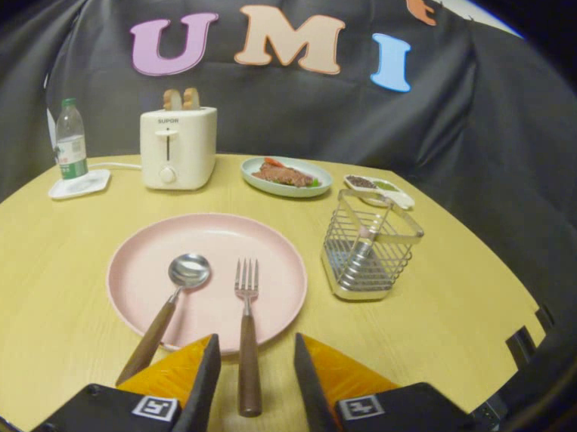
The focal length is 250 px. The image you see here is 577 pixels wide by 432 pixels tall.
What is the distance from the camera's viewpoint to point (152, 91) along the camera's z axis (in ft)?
1.978

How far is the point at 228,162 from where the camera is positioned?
614 mm

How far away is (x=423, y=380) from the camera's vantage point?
0.158 metres

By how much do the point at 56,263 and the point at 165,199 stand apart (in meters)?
0.224

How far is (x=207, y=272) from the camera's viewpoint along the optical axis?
0.237 metres

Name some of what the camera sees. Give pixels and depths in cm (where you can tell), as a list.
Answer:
- small condiment tray [378, 189]
- pink plate [138, 275]: 21.4 cm
- fork [247, 314]: 18.9 cm
- white toaster [177, 147]: 35.9 cm
- water bottle [69, 140]
- wire cutlery holder [371, 250]

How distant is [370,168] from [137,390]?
3.160 ft

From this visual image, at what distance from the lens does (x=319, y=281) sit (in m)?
0.275

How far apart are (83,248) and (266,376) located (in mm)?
280

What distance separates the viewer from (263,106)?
0.723 metres

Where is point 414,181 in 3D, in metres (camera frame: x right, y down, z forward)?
(0.558, -0.186, 0.987)

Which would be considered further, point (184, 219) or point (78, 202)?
point (78, 202)

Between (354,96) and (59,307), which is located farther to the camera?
(354,96)

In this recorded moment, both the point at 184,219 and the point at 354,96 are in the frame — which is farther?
the point at 354,96

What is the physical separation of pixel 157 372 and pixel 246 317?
11.0 cm

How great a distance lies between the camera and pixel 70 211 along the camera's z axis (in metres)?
0.299

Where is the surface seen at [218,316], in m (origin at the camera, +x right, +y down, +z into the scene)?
(-0.062, 0.101, 0.197)

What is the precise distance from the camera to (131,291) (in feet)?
0.631
